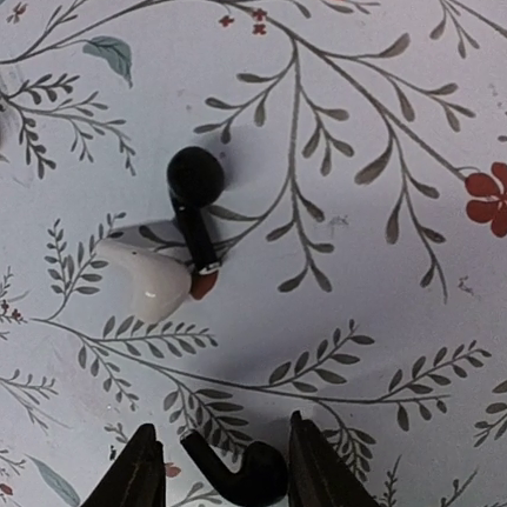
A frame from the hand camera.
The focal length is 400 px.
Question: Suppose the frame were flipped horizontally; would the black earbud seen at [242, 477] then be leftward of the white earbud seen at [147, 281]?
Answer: yes

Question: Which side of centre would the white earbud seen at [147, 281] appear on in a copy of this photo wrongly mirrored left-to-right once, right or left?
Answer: right

